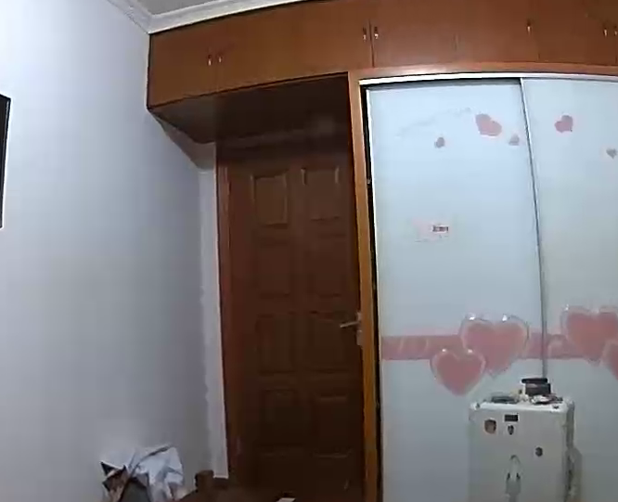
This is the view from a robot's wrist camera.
The Euclidean distance from the surface at (66, 419) to the surface at (295, 156) measures 1.90 m.
The Euclidean distance from the surface at (27, 419) to the surface at (218, 27) measures 2.03 m.
The Euclidean distance from the surface at (272, 219) to the surface at (453, 338) measures 1.31 m.
